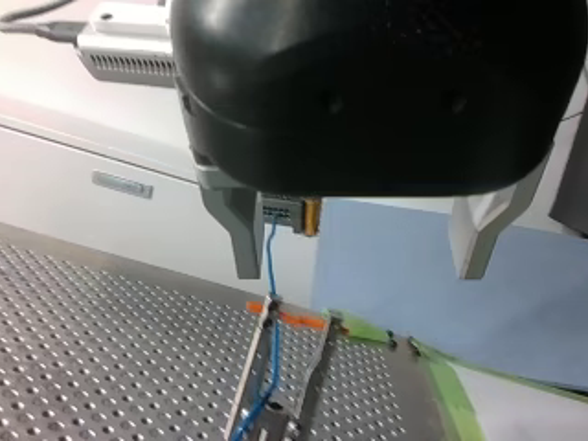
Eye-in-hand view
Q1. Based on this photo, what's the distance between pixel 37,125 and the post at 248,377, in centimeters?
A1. Approximately 106.6 cm.

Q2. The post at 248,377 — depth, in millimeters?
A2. The camera is 216 mm from the post at 248,377.

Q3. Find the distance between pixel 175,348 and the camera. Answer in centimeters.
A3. 50.6 cm, roughly.

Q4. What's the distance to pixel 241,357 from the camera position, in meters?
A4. About 0.527 m.

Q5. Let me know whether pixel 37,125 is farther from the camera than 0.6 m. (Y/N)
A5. Y.

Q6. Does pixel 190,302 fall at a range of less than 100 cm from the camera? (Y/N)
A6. Y.

